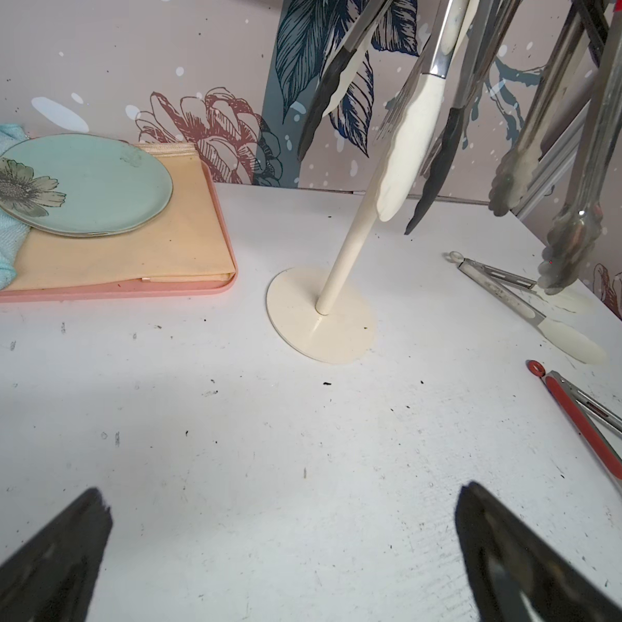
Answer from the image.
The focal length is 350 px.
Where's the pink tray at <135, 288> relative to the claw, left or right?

left

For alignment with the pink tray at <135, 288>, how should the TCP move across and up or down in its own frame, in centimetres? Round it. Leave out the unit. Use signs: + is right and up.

-15, -6

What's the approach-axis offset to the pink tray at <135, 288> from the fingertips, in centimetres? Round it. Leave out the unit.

27

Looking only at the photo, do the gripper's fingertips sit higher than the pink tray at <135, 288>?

no

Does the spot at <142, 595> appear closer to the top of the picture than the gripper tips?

no

